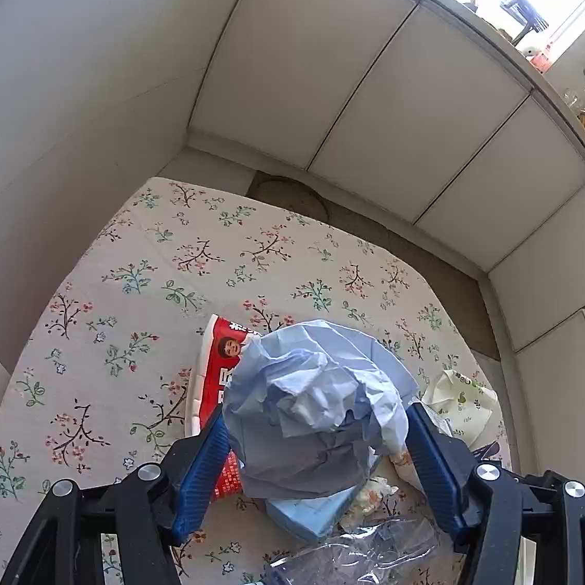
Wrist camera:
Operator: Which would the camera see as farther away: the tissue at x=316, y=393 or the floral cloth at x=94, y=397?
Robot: floral cloth
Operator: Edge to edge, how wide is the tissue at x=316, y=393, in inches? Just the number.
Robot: 2.4
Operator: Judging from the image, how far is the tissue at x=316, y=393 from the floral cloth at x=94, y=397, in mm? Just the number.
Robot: 222
